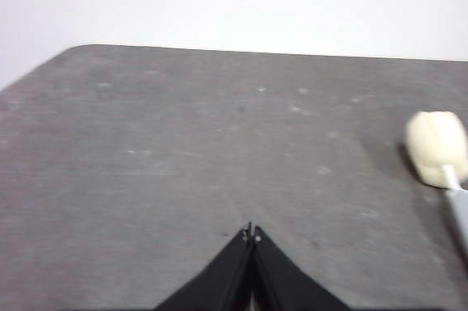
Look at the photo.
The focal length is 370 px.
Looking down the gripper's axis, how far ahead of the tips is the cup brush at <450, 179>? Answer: 205 millimeters from the fingertips.
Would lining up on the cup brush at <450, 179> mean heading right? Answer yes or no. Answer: yes
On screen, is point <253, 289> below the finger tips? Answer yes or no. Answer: Yes.
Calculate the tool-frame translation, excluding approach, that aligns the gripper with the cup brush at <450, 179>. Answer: Go 185 millimeters to the right and 64 millimeters down.
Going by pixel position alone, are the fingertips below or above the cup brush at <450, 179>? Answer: The fingertips appear below the cup brush at <450, 179> in the image.
